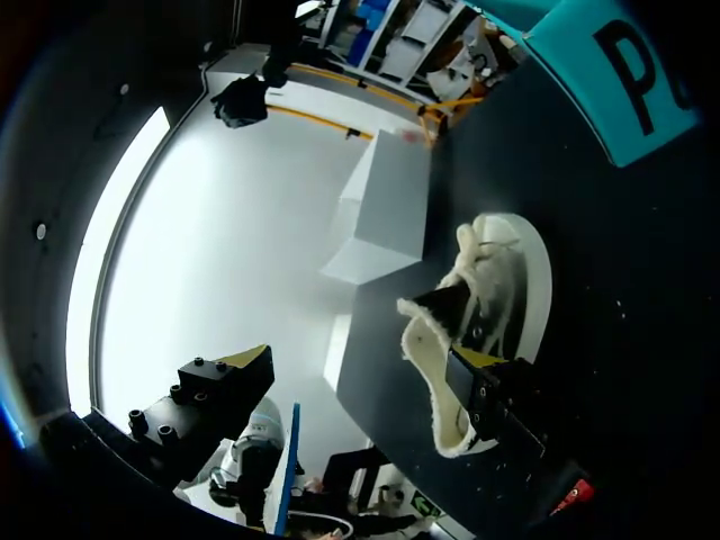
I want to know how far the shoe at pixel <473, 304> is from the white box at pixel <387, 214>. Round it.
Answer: 1 ft
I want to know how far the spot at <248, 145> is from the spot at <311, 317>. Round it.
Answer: 5 ft
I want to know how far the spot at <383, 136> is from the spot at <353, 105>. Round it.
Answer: 6 ft
